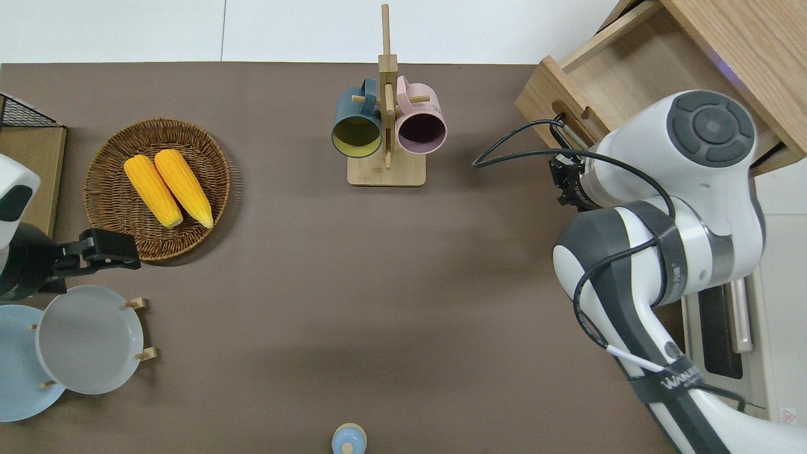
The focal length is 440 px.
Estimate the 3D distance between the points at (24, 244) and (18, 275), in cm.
2.7
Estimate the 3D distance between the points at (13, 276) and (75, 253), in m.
0.06
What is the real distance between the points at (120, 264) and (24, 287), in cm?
9.7
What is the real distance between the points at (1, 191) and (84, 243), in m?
0.10
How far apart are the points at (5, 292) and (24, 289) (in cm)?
1.7
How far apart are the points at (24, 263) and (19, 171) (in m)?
0.08
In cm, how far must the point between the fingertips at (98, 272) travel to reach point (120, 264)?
6.9
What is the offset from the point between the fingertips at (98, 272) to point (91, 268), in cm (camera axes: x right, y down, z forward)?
3.9, -1.2, -6.7
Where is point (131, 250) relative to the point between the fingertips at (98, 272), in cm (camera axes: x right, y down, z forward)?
6.9, -2.9, -4.8
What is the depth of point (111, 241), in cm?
44.8
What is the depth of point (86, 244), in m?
0.43
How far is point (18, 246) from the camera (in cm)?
37.1
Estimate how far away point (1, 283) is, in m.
0.36
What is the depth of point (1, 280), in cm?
36.1
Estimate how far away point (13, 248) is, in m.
0.37
